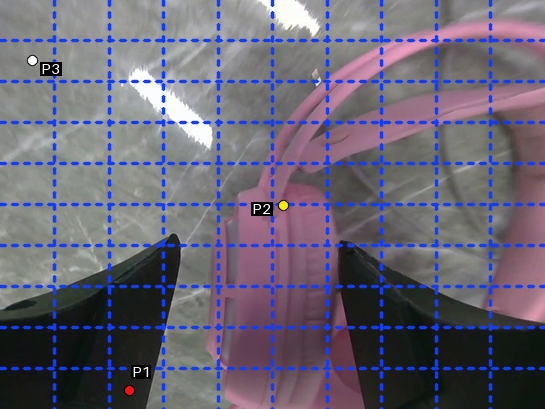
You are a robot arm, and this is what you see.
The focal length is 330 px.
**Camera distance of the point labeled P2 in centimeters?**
I'd say 13.5 centimetres.

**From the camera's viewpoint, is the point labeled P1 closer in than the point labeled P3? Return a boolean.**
true

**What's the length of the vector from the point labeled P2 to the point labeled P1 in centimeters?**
Estimated: 8.2 centimetres.

